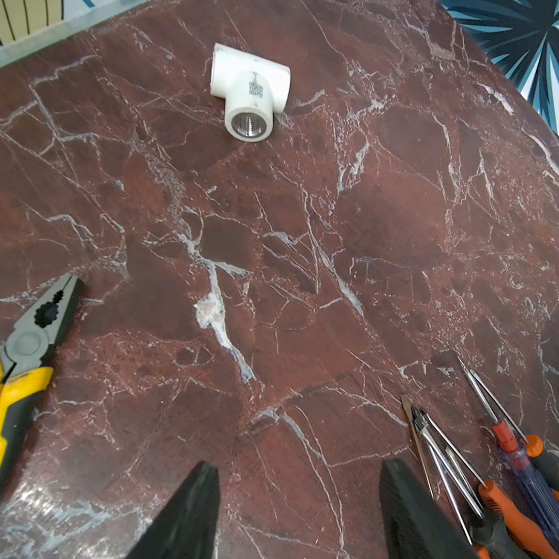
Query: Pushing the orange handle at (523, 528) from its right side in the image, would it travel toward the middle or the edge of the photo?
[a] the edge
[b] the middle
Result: b
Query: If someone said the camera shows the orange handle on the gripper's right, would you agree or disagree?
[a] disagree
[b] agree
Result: b
